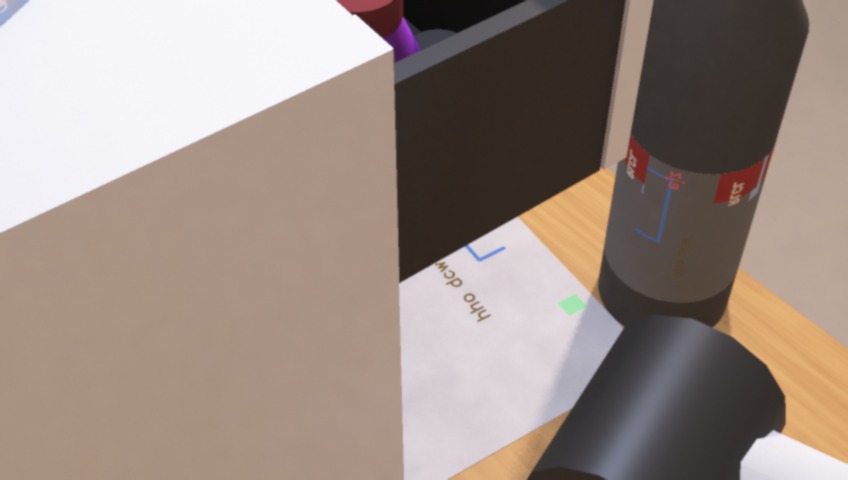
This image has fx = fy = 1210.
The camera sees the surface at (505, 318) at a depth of 80.8 centimeters.
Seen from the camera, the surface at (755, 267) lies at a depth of 176.7 centimeters.
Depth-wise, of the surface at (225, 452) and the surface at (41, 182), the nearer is the surface at (41, 182).
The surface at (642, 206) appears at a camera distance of 72.0 centimeters.
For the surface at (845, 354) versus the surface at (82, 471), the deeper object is the surface at (845, 354).
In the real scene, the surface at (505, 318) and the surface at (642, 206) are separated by 13.7 centimeters, point to point.
